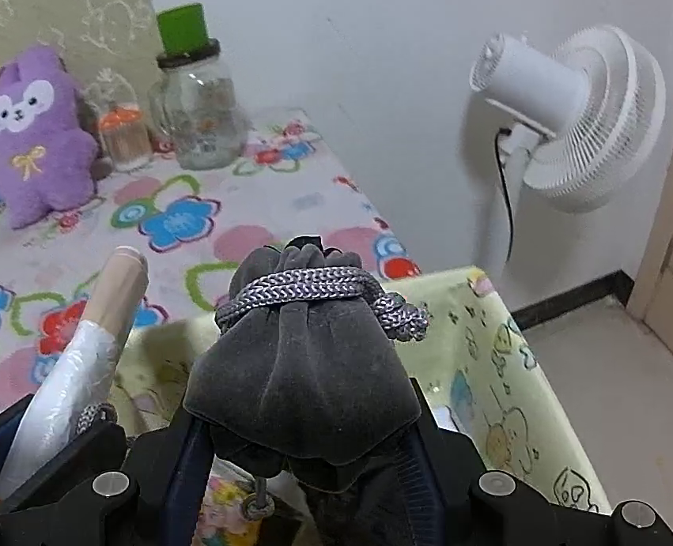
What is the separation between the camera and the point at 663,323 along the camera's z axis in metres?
1.119

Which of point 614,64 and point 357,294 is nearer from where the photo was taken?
point 357,294

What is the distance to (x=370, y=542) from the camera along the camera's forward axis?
166 millimetres

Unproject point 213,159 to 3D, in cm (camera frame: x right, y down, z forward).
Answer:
(-13.8, -12.9, 52.9)

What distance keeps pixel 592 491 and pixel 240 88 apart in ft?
2.093

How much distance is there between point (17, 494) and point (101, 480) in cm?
3.6

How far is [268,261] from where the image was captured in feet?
0.399

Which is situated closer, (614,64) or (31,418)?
(31,418)

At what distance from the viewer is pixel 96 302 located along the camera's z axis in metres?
0.149

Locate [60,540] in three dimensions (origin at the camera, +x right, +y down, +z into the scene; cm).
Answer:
(-4.2, 4.2, 5.9)

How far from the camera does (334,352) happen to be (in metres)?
0.103

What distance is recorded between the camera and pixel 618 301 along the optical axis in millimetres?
1285

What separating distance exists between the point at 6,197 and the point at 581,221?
1104 mm

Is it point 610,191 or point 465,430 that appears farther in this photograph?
point 610,191

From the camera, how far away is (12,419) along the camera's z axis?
115mm

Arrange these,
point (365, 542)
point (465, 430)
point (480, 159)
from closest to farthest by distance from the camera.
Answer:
point (365, 542) < point (465, 430) < point (480, 159)

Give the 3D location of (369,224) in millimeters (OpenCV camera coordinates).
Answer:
(29, -43, 428)

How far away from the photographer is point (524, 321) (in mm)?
1198

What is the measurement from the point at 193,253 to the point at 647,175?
3.507ft

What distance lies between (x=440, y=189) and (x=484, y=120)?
14.7 cm

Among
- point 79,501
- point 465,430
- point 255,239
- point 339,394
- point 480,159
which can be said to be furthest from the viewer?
point 480,159

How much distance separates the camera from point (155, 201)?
1.634 ft

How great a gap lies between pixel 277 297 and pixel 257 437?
0.107 feet
